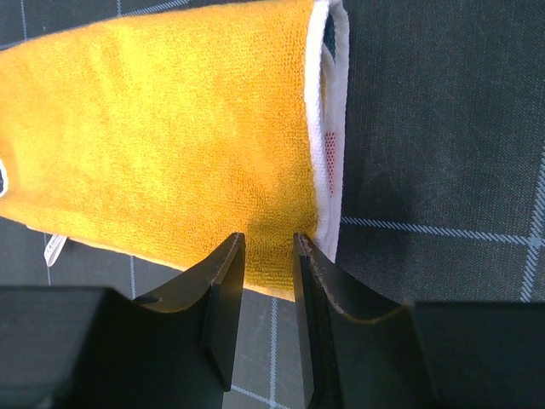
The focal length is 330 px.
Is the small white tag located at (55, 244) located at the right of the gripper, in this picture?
No.
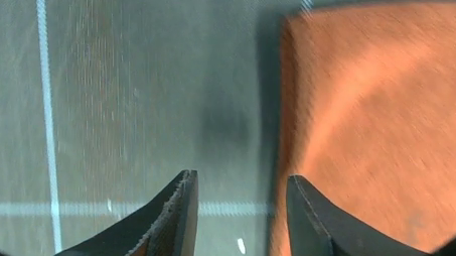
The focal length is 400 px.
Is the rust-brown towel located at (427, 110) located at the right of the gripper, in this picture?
Yes.
